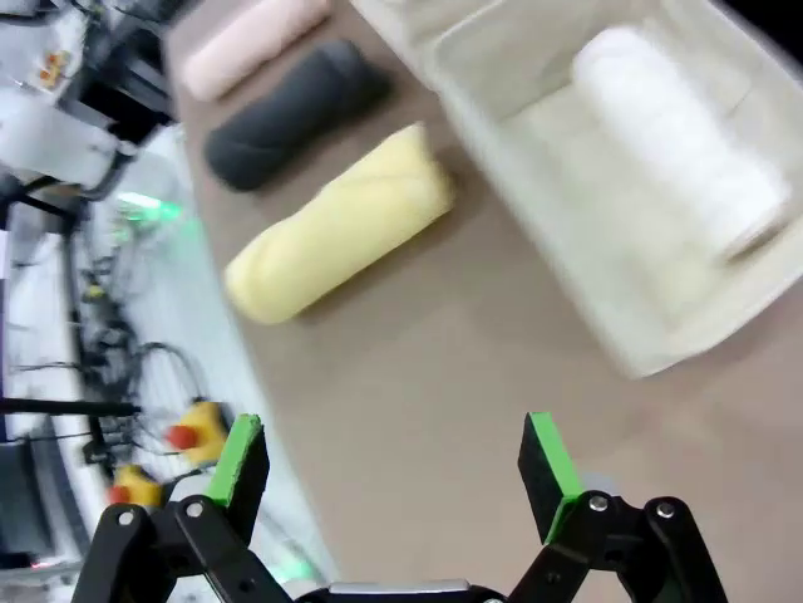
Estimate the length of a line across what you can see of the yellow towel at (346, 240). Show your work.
Actual size ≈ 7.5 cm
Endpoints: (315, 197), (366, 267)
Size in pixels = √((366 - 315)² + (267 - 197)²) = 87 px
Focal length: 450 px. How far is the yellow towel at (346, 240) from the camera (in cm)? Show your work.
Depth = focal length × actual size / size in pixels = 450 × 7.5 / 87 = 38.8 cm
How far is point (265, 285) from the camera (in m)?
0.386
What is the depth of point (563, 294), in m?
0.352
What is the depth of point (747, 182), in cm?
24.1
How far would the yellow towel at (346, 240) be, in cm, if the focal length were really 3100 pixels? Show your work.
Depth = focal length × actual size / size in pixels = 3100 × 7.5 / 87 = 267.2 cm
